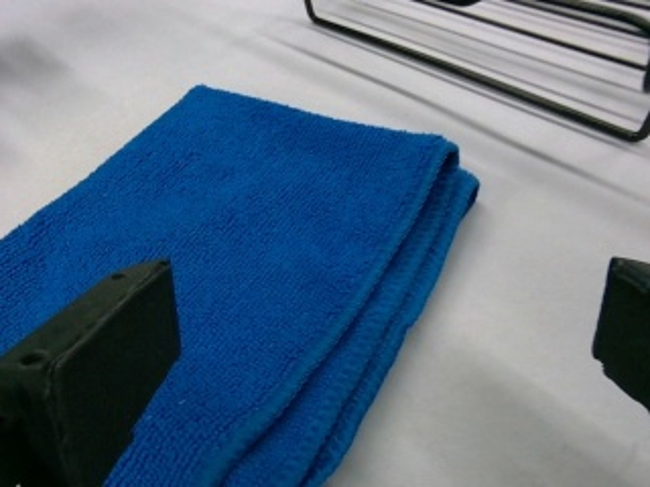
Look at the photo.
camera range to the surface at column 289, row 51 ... 25.9 cm
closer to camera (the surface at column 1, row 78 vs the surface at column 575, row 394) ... the surface at column 575, row 394
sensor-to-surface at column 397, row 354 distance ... 14.0 cm
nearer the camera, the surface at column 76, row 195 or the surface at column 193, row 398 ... the surface at column 193, row 398
